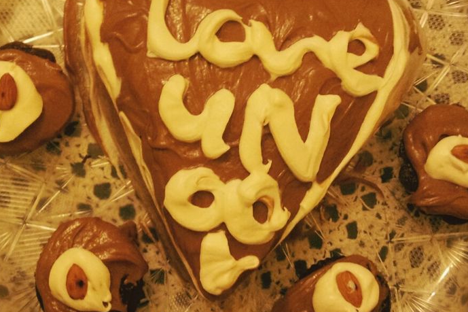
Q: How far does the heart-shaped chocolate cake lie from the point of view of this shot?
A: About 40.3 cm from the camera.
